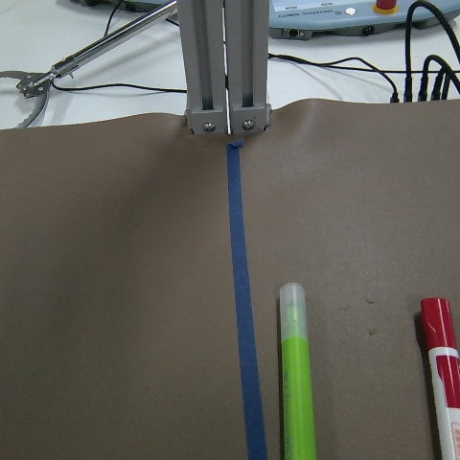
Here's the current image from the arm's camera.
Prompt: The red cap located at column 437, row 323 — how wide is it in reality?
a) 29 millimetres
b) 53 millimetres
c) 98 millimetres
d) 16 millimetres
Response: d)

